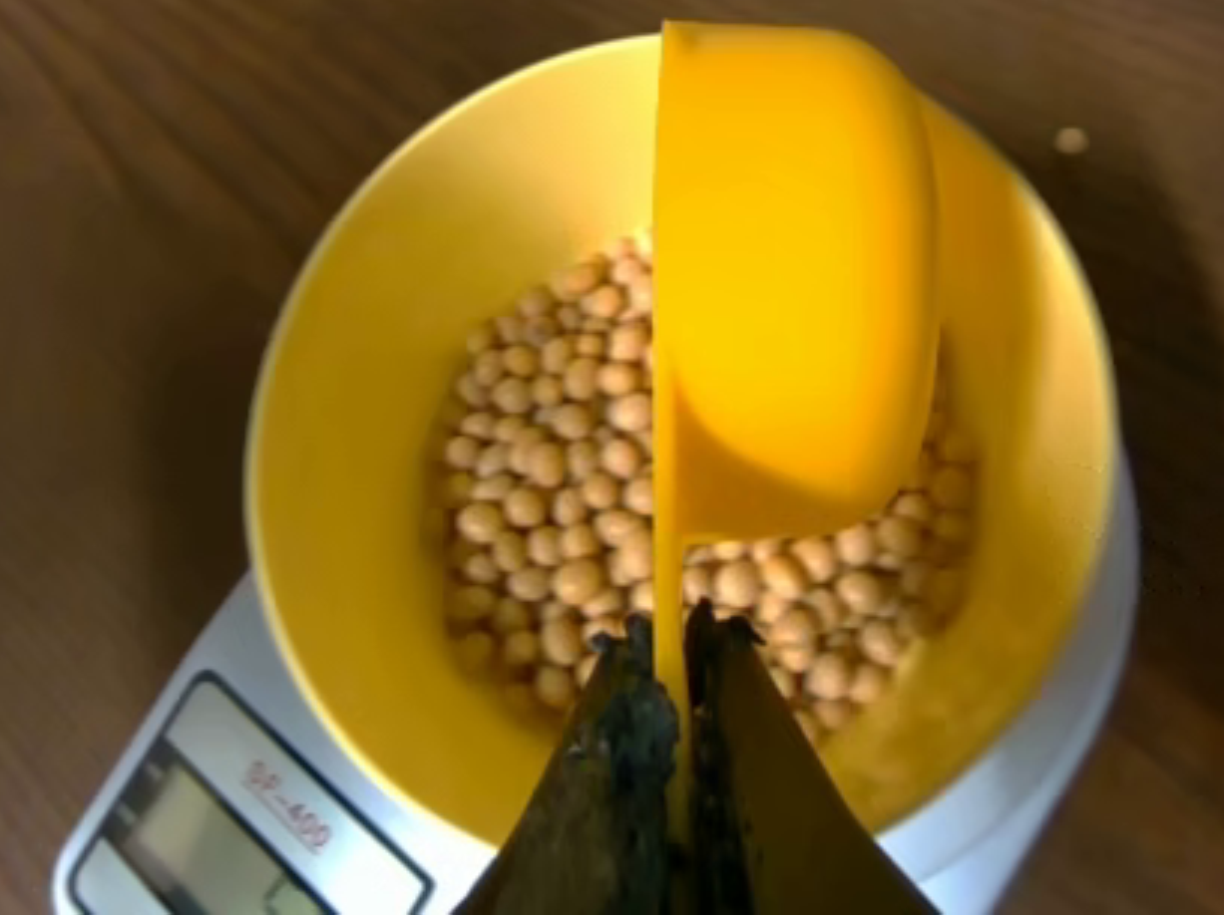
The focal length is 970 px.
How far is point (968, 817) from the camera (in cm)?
15.1
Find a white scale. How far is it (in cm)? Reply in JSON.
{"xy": [234, 823], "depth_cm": 19.3}
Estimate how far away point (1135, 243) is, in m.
0.21
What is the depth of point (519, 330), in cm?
17.9
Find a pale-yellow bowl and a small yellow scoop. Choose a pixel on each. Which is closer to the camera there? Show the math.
Pale-yellow bowl: pixel (510, 192), depth ~ 16.7 cm
Small yellow scoop: pixel (794, 198), depth ~ 9.3 cm
Compare the depths: 9.3 < 16.7
Closer to the camera: small yellow scoop
